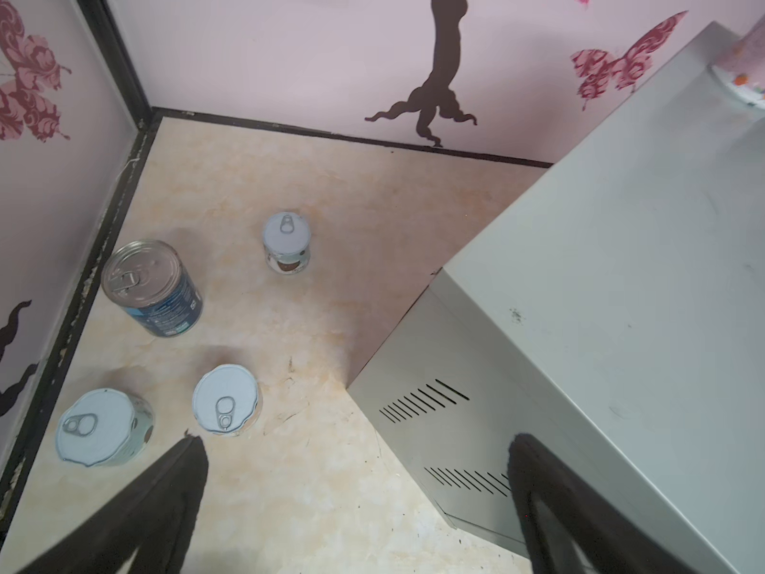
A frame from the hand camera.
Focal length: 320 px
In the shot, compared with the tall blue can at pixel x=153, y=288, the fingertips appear lower.
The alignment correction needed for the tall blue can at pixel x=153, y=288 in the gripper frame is 23 centimeters left and 10 centimeters down.
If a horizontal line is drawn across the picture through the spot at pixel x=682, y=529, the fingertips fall above it.
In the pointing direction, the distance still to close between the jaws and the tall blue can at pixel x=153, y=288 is 27 centimeters.
